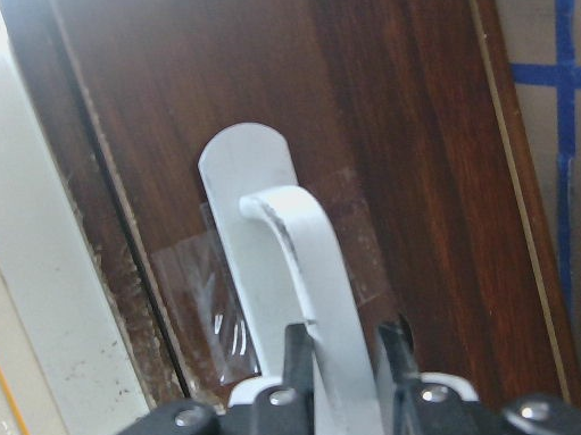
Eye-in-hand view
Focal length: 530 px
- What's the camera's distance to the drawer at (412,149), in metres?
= 0.242
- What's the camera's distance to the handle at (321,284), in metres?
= 0.148
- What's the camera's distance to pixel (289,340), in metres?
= 0.139
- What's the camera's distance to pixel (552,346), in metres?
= 0.275
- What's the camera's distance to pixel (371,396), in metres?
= 0.155
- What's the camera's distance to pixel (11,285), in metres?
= 0.210
